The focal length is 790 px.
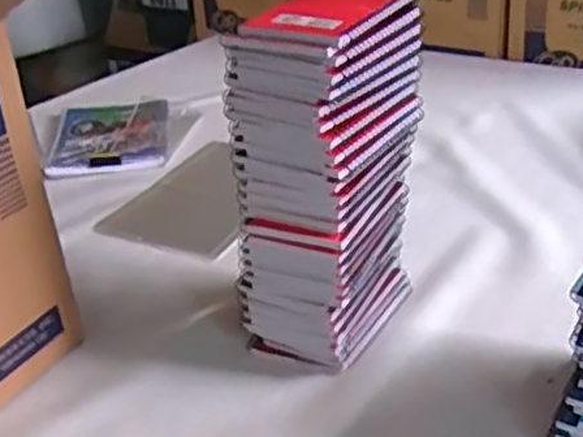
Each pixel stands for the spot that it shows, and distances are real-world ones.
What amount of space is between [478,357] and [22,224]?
0.395m

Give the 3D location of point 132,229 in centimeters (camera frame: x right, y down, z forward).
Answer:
(-19.2, 1.4, 95.5)

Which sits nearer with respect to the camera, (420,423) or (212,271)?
(420,423)

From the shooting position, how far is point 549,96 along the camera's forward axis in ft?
3.884

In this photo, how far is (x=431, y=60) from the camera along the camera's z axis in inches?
54.16

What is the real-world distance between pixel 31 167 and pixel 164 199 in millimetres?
361

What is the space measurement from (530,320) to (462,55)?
790 mm

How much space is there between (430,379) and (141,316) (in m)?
0.285

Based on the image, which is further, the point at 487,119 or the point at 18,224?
the point at 487,119

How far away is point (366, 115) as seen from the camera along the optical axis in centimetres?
57.8

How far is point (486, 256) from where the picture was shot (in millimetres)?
801

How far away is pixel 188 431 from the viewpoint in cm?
61.8

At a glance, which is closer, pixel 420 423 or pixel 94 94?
pixel 420 423

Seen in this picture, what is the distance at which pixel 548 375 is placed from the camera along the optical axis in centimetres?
63.8

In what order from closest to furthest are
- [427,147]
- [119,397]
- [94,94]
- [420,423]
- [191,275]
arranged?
[420,423]
[119,397]
[191,275]
[427,147]
[94,94]

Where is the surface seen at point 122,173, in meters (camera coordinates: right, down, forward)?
(-0.221, -0.059, 1.046)

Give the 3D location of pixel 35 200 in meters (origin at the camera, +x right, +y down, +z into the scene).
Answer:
(-0.211, -0.014, 0.658)

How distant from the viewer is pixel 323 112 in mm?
547

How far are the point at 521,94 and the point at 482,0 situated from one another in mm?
217

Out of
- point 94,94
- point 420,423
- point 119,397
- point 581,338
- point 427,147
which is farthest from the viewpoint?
point 94,94

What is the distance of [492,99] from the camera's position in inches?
47.07

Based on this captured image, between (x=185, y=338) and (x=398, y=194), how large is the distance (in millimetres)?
235

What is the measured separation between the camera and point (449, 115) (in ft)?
3.796
